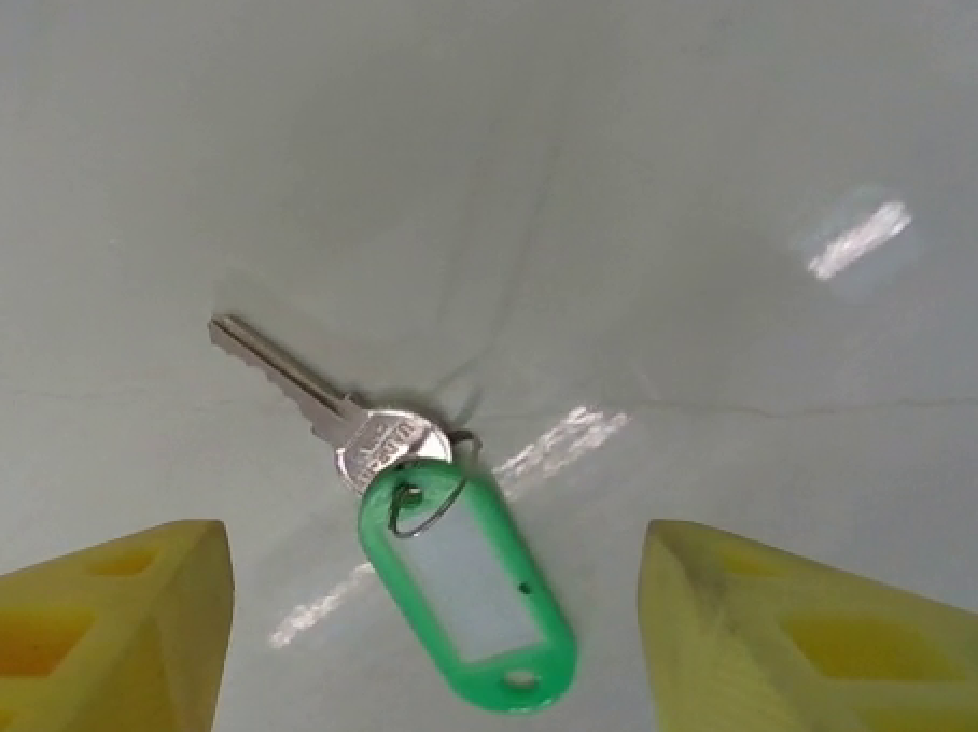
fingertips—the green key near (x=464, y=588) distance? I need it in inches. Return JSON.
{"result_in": 1.7}

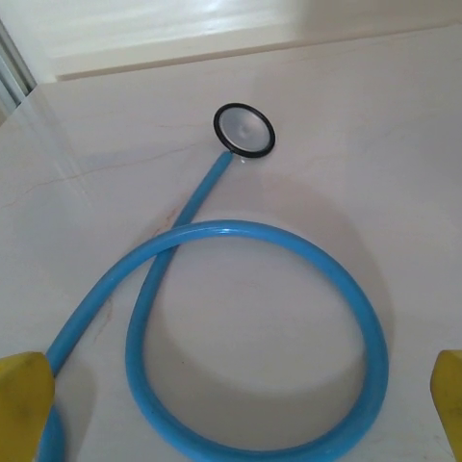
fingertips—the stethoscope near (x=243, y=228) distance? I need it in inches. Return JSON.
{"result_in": 4.6}

